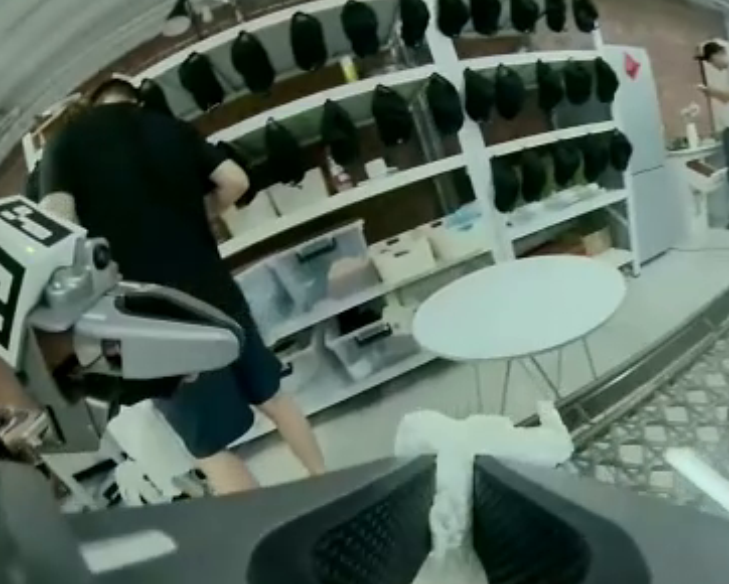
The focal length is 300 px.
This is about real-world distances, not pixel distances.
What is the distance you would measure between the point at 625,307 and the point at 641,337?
0.32 meters

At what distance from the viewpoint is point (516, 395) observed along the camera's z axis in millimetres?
1155

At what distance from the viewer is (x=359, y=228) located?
4.175 feet

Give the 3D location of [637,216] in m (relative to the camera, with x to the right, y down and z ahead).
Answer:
(1.666, -0.522, 1.383)

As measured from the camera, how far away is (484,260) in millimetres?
1448

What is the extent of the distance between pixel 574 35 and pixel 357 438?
8.595 feet

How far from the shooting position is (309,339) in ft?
4.94

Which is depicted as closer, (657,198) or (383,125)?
(383,125)

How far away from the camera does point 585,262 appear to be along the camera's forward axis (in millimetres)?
621

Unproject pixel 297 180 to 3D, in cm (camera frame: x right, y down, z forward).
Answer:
(-28.9, -45.6, 126.7)

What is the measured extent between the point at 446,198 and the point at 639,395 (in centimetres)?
179.0

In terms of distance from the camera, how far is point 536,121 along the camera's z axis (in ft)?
5.48

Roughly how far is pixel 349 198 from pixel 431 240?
1.299 feet

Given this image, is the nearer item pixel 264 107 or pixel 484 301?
pixel 484 301

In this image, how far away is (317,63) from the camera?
1142 millimetres

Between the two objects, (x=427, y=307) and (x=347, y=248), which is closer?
(x=427, y=307)

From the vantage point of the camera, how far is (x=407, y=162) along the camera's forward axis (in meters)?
1.82
